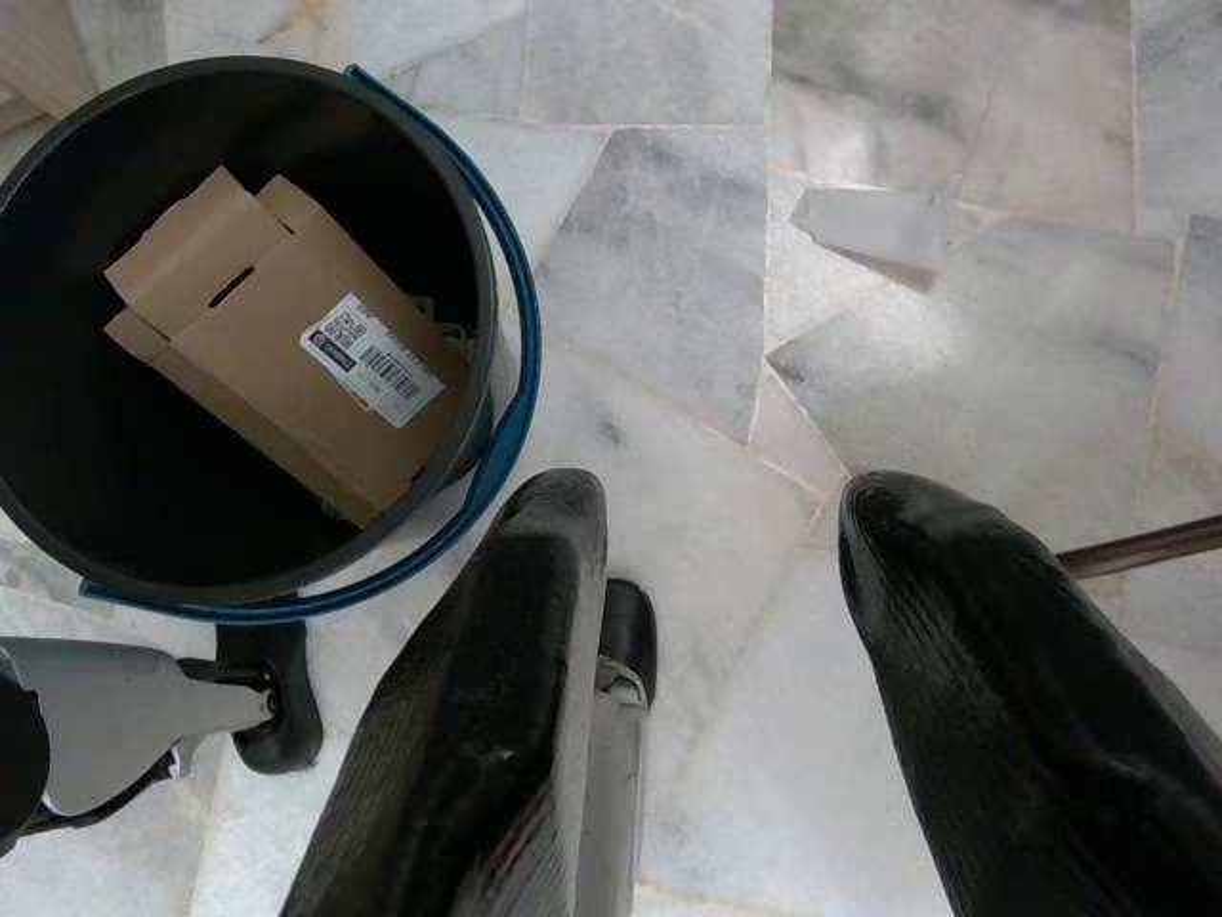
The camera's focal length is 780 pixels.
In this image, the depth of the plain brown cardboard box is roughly 51 cm.
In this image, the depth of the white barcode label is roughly 55 cm.
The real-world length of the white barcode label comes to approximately 10 cm.
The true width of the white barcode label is 5 cm.
